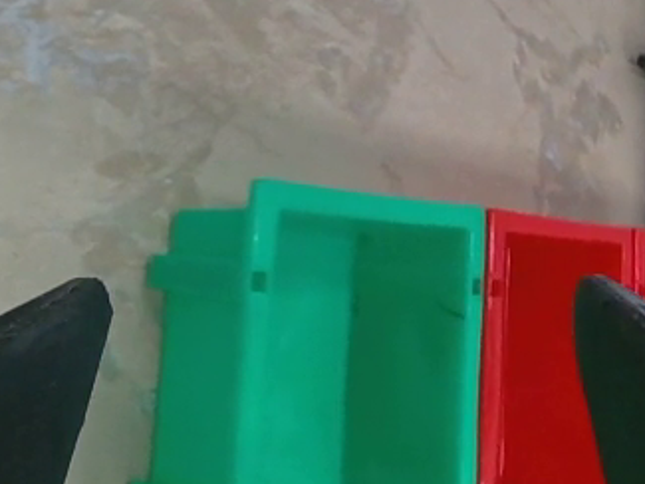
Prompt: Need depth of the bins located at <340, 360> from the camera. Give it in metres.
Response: Its depth is about 0.39 metres.

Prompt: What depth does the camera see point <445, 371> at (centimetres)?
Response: It's 34 centimetres away.

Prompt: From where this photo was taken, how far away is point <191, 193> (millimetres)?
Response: About 337 millimetres.

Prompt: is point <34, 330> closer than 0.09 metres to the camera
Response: no

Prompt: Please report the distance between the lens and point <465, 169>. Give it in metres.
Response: About 0.44 metres.

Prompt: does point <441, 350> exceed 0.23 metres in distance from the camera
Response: yes

